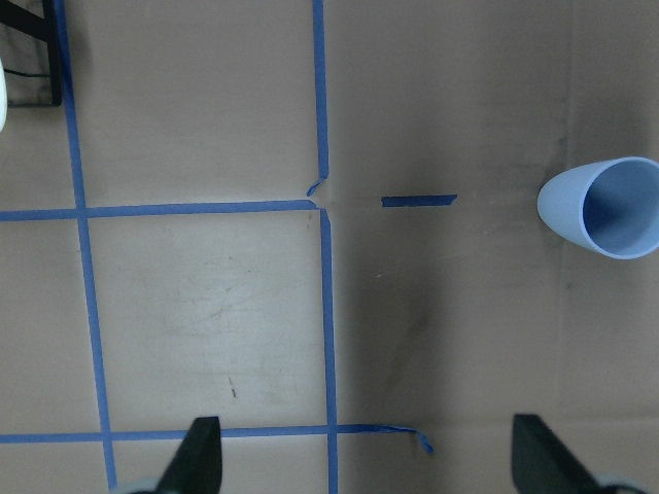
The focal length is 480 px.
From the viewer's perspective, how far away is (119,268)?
1.577ft

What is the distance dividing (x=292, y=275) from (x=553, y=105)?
30.1 cm

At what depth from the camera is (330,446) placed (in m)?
0.51

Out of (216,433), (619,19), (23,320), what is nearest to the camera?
(216,433)

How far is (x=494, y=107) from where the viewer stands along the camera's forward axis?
457mm

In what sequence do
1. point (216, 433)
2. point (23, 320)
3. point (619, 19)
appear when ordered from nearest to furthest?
1. point (216, 433)
2. point (619, 19)
3. point (23, 320)

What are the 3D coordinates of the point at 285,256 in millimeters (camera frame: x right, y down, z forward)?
(-47, 8, 479)

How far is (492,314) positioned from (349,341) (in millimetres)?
149

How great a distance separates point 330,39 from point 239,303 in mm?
271

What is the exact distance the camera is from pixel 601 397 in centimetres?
50.2

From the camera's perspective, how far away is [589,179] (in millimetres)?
366

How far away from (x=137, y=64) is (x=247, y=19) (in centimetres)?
11.3

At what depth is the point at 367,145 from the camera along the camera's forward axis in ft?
1.52

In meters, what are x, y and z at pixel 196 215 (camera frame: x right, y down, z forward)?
(-0.134, -0.033, 0.472)

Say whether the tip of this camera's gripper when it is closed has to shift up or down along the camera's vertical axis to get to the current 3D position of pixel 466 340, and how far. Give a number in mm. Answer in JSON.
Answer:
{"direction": "down", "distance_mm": 37}

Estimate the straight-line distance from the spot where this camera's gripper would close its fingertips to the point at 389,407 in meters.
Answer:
0.36

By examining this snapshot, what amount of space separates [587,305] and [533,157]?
0.16m

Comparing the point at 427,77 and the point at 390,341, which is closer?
the point at 427,77

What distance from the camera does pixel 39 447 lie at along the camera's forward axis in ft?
1.68

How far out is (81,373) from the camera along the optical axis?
0.50m

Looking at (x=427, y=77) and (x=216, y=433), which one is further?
(x=427, y=77)

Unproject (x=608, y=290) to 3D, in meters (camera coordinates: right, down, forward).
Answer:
(0.280, 0.042, 0.485)

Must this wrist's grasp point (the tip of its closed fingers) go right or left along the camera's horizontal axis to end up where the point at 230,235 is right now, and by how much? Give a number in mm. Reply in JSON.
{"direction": "left", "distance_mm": 114}

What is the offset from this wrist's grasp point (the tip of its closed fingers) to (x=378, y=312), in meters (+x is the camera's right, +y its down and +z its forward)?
(0.035, 0.007, 0.328)

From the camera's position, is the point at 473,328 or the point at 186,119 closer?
the point at 186,119

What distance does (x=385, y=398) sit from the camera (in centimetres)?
50.3

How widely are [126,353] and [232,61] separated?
31.3cm
